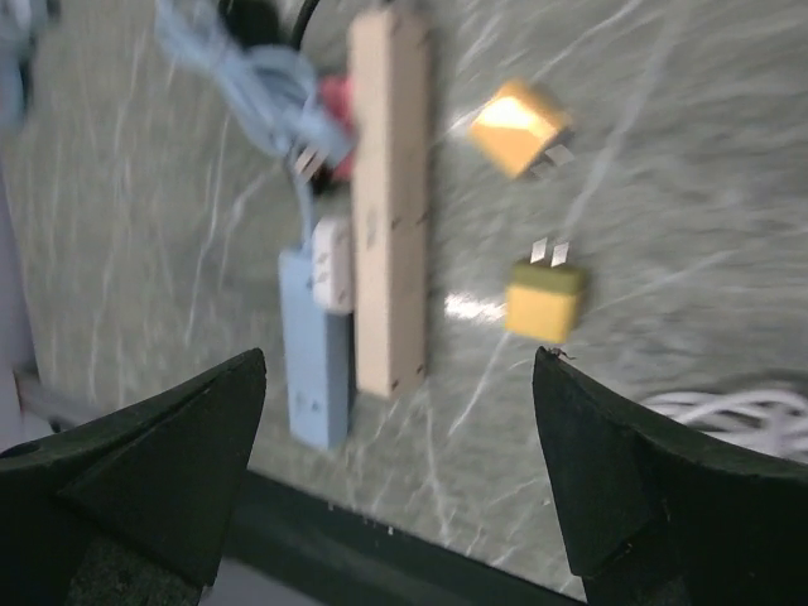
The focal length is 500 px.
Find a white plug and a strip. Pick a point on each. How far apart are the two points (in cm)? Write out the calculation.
White plug: at (332, 264), depth ≈ 32.2 cm
Strip: at (389, 202), depth ≈ 31.1 cm
Offset in the image plane ≈ 5.3 cm
Depth offset = 32.2 - 31.1 = 1.1 cm
Distance = sqrt(offset in the image plane^2 + depth offset^2) = sqrt(5.3^2 + 1.1^2) = 5.4 cm
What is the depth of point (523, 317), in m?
0.308
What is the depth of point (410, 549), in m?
0.424
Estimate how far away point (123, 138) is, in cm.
48.3
